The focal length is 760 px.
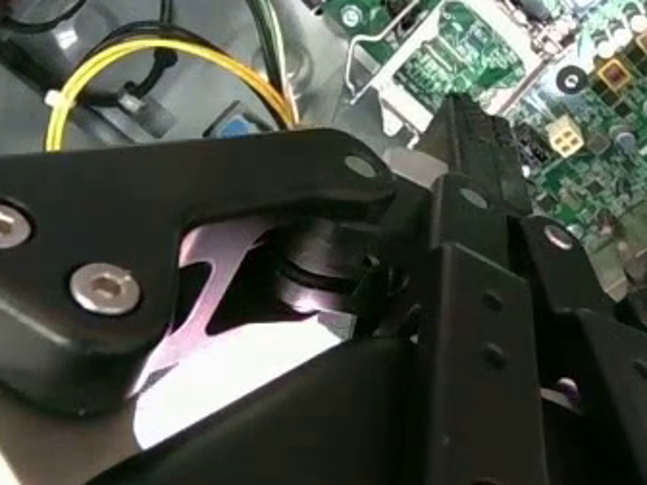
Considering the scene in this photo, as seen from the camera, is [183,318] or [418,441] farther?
[183,318]

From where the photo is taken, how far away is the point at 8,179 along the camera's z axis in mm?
84

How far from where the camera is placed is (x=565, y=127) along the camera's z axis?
29.4 cm

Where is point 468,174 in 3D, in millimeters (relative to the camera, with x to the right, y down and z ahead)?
(26, -12, 133)

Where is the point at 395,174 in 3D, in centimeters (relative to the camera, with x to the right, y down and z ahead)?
(1.2, -1.2, 12.7)

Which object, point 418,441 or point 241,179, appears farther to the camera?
point 241,179

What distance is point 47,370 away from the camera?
2.93 inches

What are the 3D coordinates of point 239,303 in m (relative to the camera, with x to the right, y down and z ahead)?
(-0.012, 0.008, 0.111)

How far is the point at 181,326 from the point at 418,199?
0.044m

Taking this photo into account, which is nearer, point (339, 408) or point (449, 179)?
point (339, 408)

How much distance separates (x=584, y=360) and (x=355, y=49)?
220 mm

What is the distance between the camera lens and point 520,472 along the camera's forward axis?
69 millimetres

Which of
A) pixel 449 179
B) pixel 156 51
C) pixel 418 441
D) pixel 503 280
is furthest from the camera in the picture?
pixel 156 51

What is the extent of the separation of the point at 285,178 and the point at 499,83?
206 mm

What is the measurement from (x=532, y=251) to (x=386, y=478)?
5.4cm

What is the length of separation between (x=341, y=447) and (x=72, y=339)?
0.027 m

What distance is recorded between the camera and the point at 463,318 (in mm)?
86

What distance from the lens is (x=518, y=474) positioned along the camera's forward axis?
2.72 inches

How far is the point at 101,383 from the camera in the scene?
76 mm

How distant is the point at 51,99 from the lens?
24.5 centimetres

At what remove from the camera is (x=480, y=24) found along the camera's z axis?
0.278 metres

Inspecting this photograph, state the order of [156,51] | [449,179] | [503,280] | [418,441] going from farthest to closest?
[156,51], [449,179], [503,280], [418,441]
